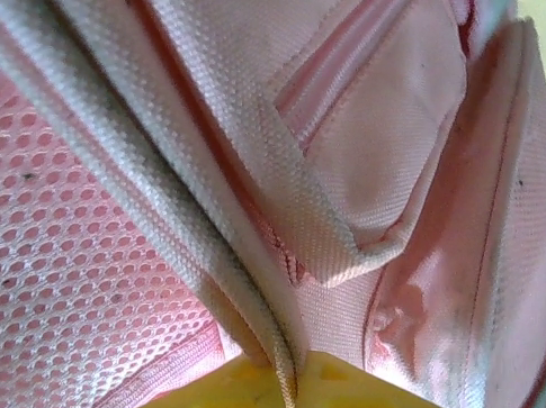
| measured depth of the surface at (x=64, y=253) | 0.099 m |
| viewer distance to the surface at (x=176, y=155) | 0.069 m |
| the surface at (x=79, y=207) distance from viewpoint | 0.097 m |
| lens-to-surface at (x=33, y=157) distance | 0.088 m |
